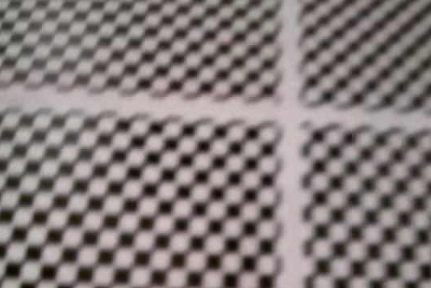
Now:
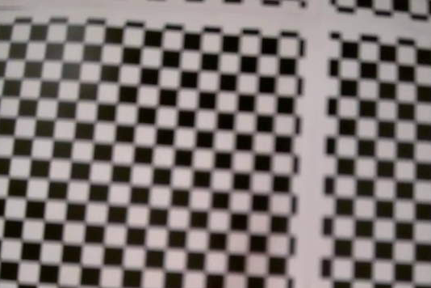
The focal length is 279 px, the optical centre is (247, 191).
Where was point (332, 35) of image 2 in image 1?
[302, 125]
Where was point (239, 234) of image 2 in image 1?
out of view
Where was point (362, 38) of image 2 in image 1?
[328, 127]
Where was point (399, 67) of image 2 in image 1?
[360, 149]
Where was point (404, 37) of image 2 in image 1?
[363, 125]
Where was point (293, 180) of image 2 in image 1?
[275, 247]
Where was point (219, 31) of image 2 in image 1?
[211, 122]
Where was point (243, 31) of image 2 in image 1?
[230, 123]
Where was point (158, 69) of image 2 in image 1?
[158, 154]
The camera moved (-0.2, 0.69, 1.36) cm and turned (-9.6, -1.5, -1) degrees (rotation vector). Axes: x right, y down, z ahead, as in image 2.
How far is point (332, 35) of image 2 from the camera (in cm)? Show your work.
Same point in image 1: (302, 125)
Lens distortion: small
With the camera's turn undone = (302, 125) rotated by (9.6, 1.5, 1) degrees = (315, 74)
Parallax in y = 74 - 35 = 39 px
Pixels from centre = 74 - 191 = -117 px
Depth = (focal length × move down - pixels from centre × move ahead) / parallax = (279 × 0.69 - (-117) × 1.36) / 39 = (192.51 - (-159.12)) / 39 = 351.63 / 39 = 9.0 cm
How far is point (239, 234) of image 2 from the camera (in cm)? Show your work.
Same point in image 1: out of view, so can't triangulate
Depth ≈ 9.0 cm
